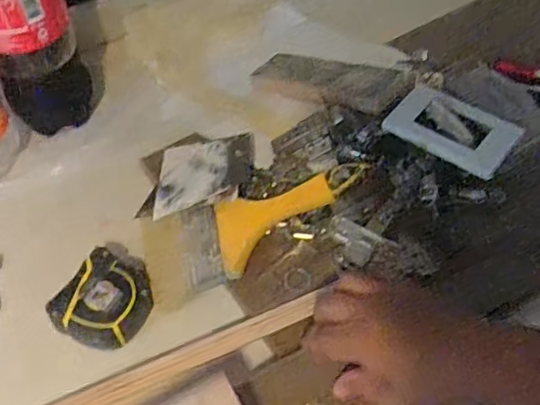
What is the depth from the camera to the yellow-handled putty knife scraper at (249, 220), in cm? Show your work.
Edges: (183, 223), (370, 166)
Physical size across the view ~ 17.5 cm
Size in the image = sqrt((370 - 183)**2 + (223 - 166)**2) = 195 px
Focal length ~ 570 px
Distance = focal length * physical size / size in the image = 570 * 17.5 / 195 = 51.2 cm
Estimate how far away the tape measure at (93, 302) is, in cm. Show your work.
Edges: (141, 259), (72, 339)
Physical size across the view ~ 9.4 cm
Size in the image = sqrt((141 - 72)**2 + (339 - 259)**2) = 106 px
Distance = focal length * physical size / size in the image = 570 * 9.4 / 106 = 50.5 cm
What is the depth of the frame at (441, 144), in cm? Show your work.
Edges: (397, 104), (506, 157)
Physical size across the view ~ 12.2 cm
Size in the image = sqrt((506 - 397)**2 + (157 - 104)**2) = 121 px
Distance = focal length * physical size / size in the image = 570 * 12.2 / 121 = 57.5 cm
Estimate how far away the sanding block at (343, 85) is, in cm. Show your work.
Edges: (251, 73), (405, 95)
Physical size across the view ~ 17.2 cm
Size in the image = sqrt((405 - 251)**2 + (95 - 73)**2) = 156 px
Distance = focal length * physical size / size in the image = 570 * 17.2 / 156 = 62.8 cm
